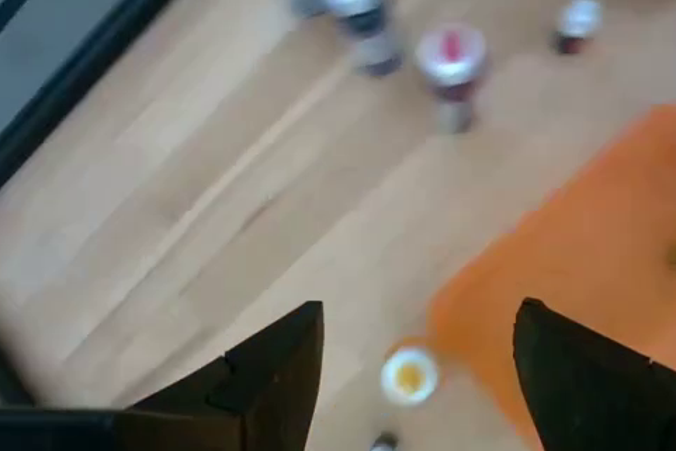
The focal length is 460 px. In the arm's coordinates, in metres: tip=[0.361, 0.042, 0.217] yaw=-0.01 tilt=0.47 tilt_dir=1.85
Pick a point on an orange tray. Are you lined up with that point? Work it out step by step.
Orange tray: pixel (672, 188)
Spot straight below the gripper: (423, 301)
Offset right in the picture ≈ 0.166 m
Offset up in the picture ≈ 0.074 m
Picture right, in the arm's axes = (cos(yaw), sin(yaw)) = (cos(-0.01), sin(-0.01)) = (1.000, -0.010)
Picture up, in the arm's axes = (-sin(yaw), cos(yaw)) = (0.010, 1.000)
Move = offset right × picture right + offset up × picture up = 0.166 × (1.000, -0.010) + 0.074 × (0.010, 1.000) = (0.167, 0.072) m
Target = tip + move = (0.361, 0.042) + (0.167, 0.072) = (0.528, 0.114) m
Distance to move = √(0.167² + 0.072²) = 0.182 m
Lined up (within 0.02 m)? 0.182 ≥ 0.02, so no
